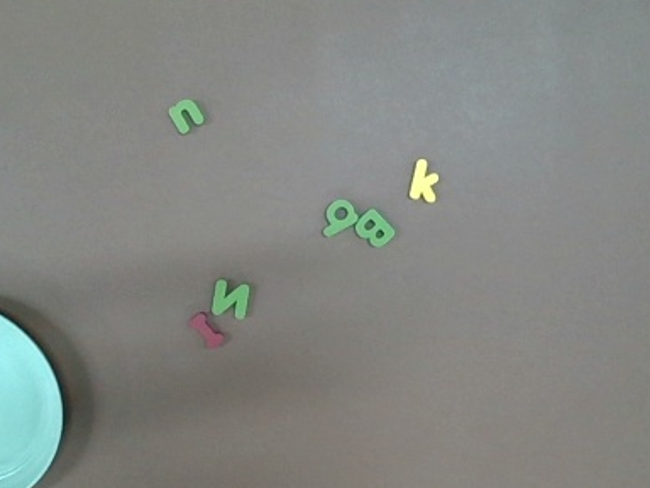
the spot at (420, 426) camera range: 58.9 centimeters
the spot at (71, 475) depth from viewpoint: 59.8 centimeters
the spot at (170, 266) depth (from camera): 57.7 centimeters
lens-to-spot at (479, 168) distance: 56.5 centimeters
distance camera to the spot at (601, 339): 57.8 centimeters
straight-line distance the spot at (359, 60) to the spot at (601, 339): 32.3 centimeters
